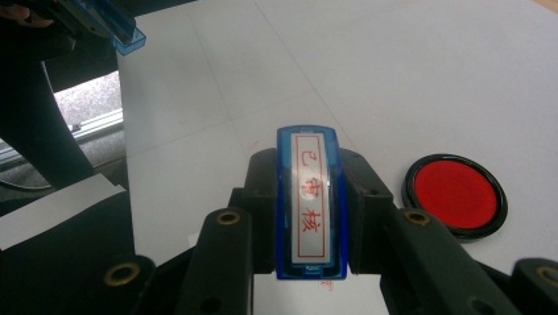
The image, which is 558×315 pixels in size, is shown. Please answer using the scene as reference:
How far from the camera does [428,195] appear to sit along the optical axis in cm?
21.1

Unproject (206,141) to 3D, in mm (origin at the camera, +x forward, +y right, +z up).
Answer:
(277, -70, 15)

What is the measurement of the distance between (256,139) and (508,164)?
21.4 centimetres

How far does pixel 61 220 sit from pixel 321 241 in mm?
292

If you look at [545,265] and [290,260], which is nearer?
[545,265]

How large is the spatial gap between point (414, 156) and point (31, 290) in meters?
0.324

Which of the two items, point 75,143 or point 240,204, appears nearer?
point 240,204

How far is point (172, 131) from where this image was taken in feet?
0.951

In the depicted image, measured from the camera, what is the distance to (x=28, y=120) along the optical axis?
0.350 m

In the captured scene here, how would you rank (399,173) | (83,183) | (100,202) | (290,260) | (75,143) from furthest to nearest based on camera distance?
(75,143) > (83,183) > (100,202) > (399,173) > (290,260)

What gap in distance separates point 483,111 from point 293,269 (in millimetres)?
272

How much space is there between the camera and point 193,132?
0.934 ft

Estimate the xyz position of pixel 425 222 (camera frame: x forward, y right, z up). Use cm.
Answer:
(6.9, 3.5, -1.6)

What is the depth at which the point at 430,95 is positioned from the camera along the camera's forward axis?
280 mm

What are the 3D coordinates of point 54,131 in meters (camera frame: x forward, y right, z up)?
(0.381, -0.300, 0.035)

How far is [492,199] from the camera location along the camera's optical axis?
0.205 m

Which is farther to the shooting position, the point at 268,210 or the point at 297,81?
the point at 297,81

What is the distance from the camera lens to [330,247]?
8.0 centimetres

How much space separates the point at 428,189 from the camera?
0.215 metres

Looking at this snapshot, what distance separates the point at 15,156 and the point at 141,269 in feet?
5.408

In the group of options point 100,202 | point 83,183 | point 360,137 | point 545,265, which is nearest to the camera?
point 545,265

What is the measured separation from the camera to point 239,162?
0.851ft
